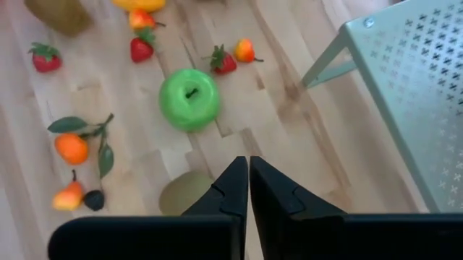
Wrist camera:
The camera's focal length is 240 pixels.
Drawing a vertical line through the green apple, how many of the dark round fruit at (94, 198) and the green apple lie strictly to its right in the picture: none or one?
None
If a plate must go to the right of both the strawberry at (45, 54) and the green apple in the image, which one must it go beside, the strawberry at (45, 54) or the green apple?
The green apple
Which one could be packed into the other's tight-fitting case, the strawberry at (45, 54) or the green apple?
The strawberry
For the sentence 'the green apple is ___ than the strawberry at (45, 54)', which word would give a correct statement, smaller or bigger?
Bigger
